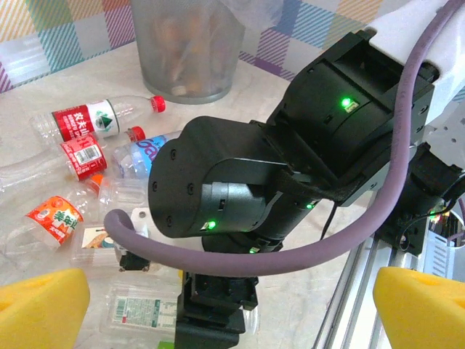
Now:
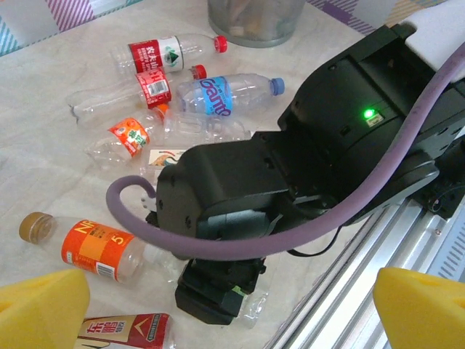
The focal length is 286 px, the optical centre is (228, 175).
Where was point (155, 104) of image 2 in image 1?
[87, 174]
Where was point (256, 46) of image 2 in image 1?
[196, 103]
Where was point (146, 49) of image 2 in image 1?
[73, 116]
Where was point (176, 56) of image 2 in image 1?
[110, 120]
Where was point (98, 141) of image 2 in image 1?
[11, 232]
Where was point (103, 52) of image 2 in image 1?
[23, 123]
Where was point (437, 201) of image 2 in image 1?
[403, 238]
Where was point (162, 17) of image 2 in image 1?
[92, 82]
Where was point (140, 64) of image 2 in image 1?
[67, 132]
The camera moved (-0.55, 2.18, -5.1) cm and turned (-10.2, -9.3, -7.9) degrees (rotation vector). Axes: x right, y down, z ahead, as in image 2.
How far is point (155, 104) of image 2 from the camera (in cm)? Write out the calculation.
Match in image 1: (87, 174)
Lens distortion: small
Without the rotation = (87, 174) rotated by (10.2, 9.3, 7.9) degrees = (143, 109)
Disparity in x = 143 - 155 = -12 px
Pixels from centre = 143 - 228 = -85 px
Depth = (focal length * move right - pixels from centre * move ahead) / disparity = (286 * (-0.55) - (-85) * (-5.1)) / (-12) = (-157.3 - 433.5) / (-12) = -590.8 / (-12) = 49.2 cm
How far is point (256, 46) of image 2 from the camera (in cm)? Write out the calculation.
Match in image 1: (196, 103)
Lens distortion: small
Without the rotation = (196, 103) rotated by (10.2, 9.3, 7.9) degrees = (256, 45)
Disparity in y = 45 - 46 = -1 px, too small to triangulate
Estimated depth ≈ 63.7 cm
